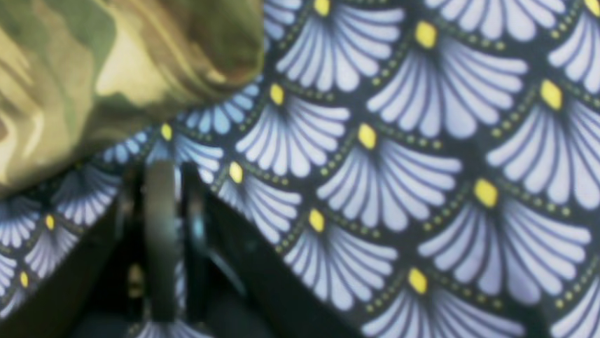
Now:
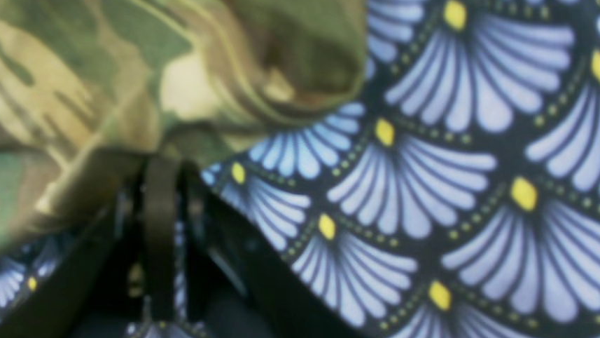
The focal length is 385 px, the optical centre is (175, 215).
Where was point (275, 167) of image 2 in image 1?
[195, 125]
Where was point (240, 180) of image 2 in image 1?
[168, 137]
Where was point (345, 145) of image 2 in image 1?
[249, 105]
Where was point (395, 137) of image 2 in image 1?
[282, 97]
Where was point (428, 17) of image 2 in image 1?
[304, 6]
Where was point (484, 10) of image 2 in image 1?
[340, 2]
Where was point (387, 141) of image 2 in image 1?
[276, 100]
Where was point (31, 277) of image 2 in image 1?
out of view
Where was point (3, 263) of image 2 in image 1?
out of view
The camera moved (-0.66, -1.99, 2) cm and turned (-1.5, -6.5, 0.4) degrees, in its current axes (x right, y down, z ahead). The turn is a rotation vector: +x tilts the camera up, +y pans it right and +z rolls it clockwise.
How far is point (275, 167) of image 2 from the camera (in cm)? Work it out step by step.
Match in image 1: (195, 125)
Lens distortion: small
Corrected for the turn = (195, 125) rotated by (1.5, 6.5, -0.4) degrees = (239, 113)
Disparity in y = 113 − 167 = -54 px
Pixels from centre = 113 − 215 = -102 px
Depth = (focal length × move down − pixels from centre × move ahead) / disparity = (385 × (-1.99) − (-102) × 2) / (-54) = (-766.15 − (-204)) / (-54) = -562.15 / (-54) = 10.4 cm
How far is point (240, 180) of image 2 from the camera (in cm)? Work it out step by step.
Match in image 1: (168, 137)
Lens distortion: small
Corrected for the turn = (168, 137) rotated by (1.5, 6.5, -0.4) degrees = (211, 126)
Disparity in y = 126 − 180 = -54 px
Pixels from centre = 126 − 215 = -89 px
Depth = (focal length × move down − pixels from centre × move ahead) / disparity = (385 × (-1.99) − (-89) × 2) / (-54) = (-766.15 − (-178)) / (-54) = -588.15 / (-54) = 10.9 cm
